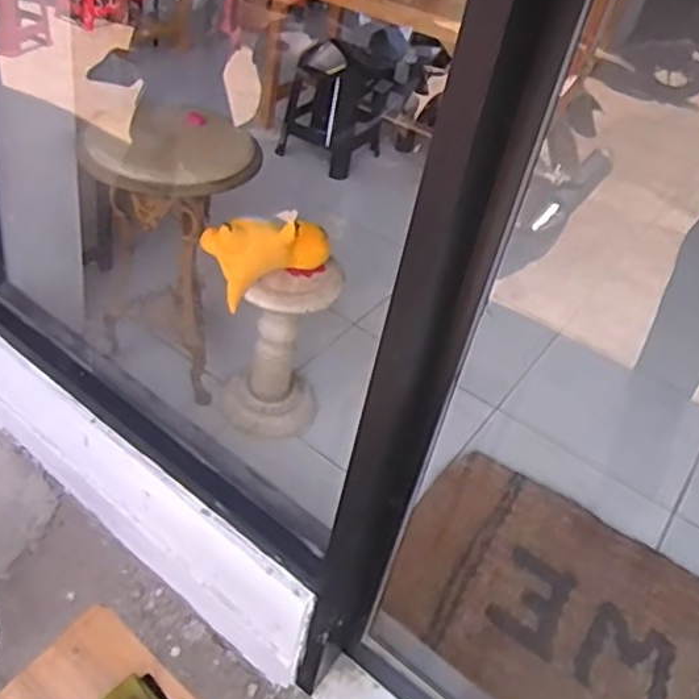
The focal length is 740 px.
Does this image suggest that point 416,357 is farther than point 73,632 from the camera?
No

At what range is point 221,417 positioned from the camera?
202.7 cm

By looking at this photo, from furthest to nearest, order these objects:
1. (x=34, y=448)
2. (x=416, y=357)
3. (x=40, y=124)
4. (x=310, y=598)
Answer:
(x=34, y=448) → (x=40, y=124) → (x=310, y=598) → (x=416, y=357)

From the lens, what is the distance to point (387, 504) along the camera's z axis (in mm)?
1202

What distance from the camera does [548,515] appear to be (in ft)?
6.201

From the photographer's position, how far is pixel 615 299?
2.712 metres

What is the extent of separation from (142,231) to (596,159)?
1694mm

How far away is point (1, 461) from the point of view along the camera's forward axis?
1782 millimetres

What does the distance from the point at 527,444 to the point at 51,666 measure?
132.0cm

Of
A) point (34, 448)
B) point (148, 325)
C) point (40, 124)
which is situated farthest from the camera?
point (148, 325)

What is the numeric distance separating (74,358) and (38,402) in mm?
193

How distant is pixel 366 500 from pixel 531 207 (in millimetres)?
1657

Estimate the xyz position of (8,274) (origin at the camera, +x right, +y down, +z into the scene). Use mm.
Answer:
(-834, -185, 1711)

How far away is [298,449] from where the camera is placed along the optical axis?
2036 millimetres

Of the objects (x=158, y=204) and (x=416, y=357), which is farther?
(x=158, y=204)

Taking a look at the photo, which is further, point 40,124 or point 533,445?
point 533,445

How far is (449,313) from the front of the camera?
98.9cm

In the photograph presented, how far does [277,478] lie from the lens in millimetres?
2053

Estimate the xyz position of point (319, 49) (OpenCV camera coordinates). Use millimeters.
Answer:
(-115, -1166, 2726)

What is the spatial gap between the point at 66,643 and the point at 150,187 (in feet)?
3.058

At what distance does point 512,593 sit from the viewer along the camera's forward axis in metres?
1.713

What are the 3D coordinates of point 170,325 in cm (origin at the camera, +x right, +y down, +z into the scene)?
(-48.4, -6.9, 194.8)

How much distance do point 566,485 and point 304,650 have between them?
2.950 feet
